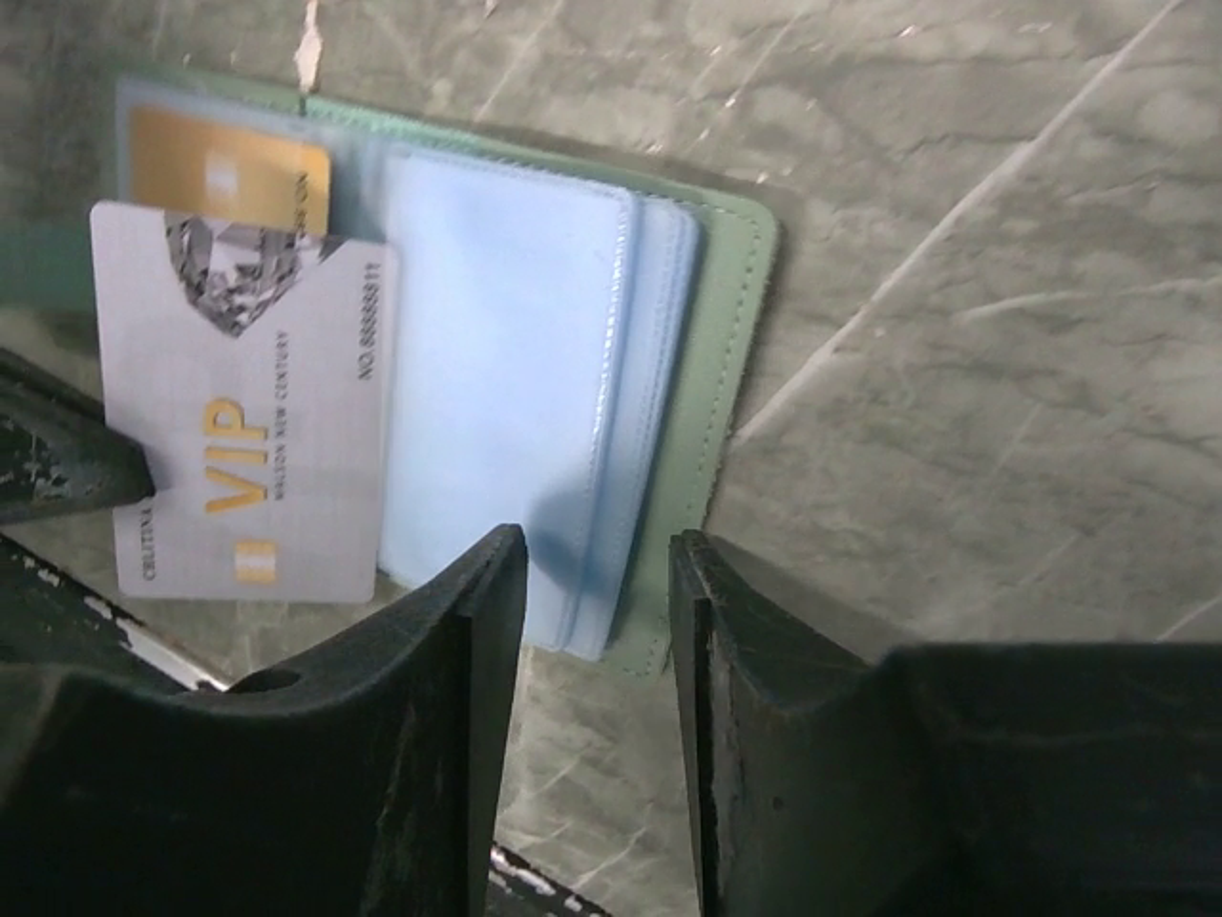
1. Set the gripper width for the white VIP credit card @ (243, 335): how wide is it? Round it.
5 cm
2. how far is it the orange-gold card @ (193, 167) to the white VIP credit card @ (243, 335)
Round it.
roughly 4 cm
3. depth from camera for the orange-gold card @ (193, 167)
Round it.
Its depth is about 16 cm.
